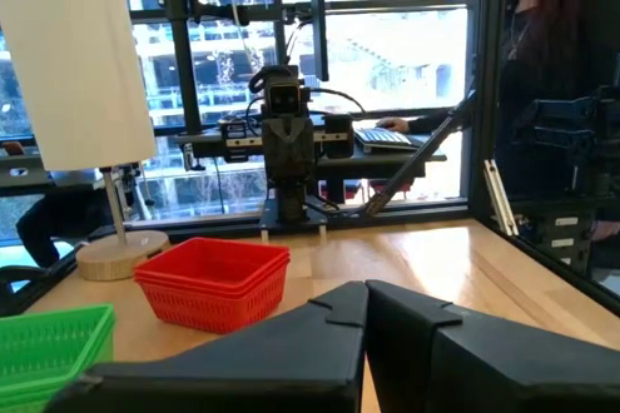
Someone directly behind the camera, looking where it looks, wants to face the green basket near [0, 362]. Should they turn left or right?
(a) left
(b) right
a

Would a person facing the camera need to reach to their right to get the red basket near [214, 293]?
(a) yes
(b) no
a

